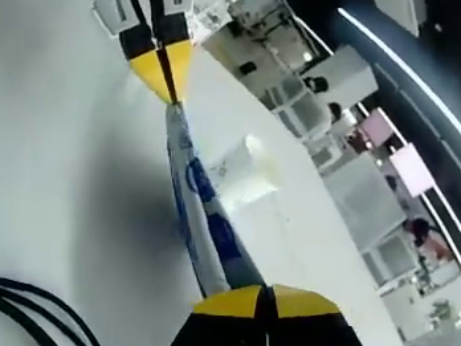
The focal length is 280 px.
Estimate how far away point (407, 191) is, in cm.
322.9
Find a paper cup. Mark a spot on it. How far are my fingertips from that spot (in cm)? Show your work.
Where the fingertips would meet: pixel (287, 276), depth: about 12.8 cm
Paper cup: pixel (243, 175), depth: about 28.9 cm
Forward = object depth - fingertip depth = 28.9 - 12.8 = 16.1 cm
Right of the fingertips: about -3.3 cm
Down from the fingertips: about -4.1 cm
Distance = sqrt(forward^2 + right^2 + down^2) = sqrt(16.1^2 + (-3.3)^2 + (-4.1)^2) = 16.9 cm
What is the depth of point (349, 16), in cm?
468.0
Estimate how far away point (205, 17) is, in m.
0.309
